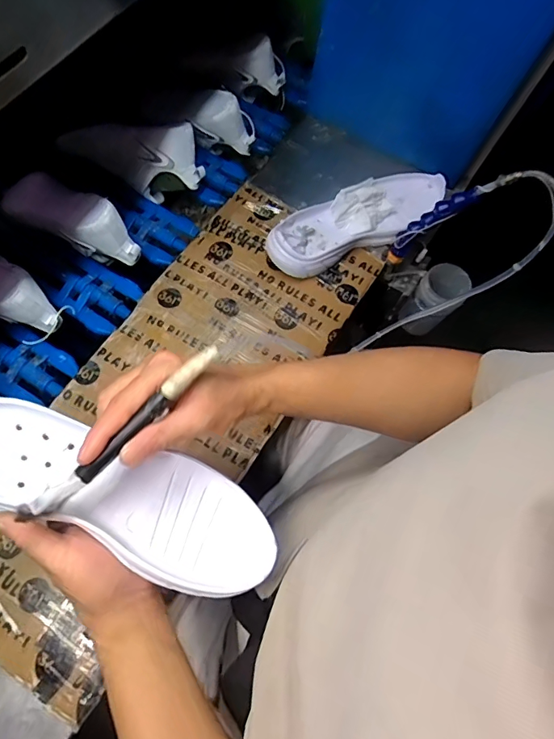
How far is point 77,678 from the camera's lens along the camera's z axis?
455 millimetres

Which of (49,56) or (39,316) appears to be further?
(49,56)

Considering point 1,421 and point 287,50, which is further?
point 287,50

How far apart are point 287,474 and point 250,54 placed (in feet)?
2.25

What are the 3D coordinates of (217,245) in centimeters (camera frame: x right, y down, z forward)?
(-8.7, -18.0, 64.9)

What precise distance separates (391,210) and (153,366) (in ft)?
1.68

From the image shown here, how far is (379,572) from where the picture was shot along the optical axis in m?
0.29

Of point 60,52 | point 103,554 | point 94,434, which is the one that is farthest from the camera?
point 60,52

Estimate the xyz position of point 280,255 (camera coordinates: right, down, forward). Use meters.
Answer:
(0.004, -0.155, 0.609)

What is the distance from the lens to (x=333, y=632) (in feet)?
0.94

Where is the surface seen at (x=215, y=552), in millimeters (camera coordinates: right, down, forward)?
(-51, 148, 370)

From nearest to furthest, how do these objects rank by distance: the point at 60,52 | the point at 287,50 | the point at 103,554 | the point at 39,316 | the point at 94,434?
the point at 94,434 → the point at 103,554 → the point at 39,316 → the point at 60,52 → the point at 287,50

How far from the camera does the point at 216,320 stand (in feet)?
1.98

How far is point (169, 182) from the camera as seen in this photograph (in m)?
0.71

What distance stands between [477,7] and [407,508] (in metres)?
0.67

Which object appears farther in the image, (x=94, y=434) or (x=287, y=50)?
(x=287, y=50)

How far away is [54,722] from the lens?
43.8 centimetres

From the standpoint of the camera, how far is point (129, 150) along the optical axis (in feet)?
2.18

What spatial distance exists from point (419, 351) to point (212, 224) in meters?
0.38

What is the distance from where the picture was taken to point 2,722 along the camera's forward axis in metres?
0.43

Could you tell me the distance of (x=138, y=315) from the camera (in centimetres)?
60.1

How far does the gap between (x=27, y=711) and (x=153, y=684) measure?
0.21 meters

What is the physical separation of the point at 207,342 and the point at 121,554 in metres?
0.30
